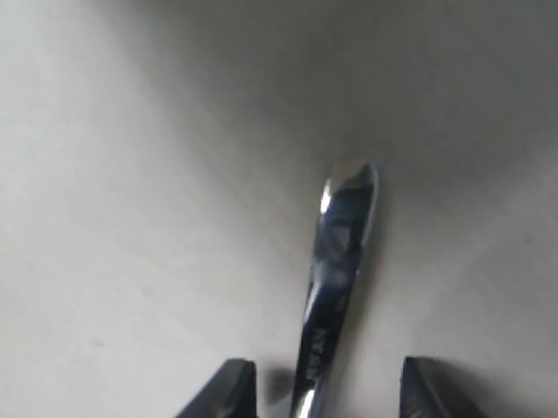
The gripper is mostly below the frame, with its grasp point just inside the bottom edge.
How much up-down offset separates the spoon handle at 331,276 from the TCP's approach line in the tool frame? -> 2.6 cm up
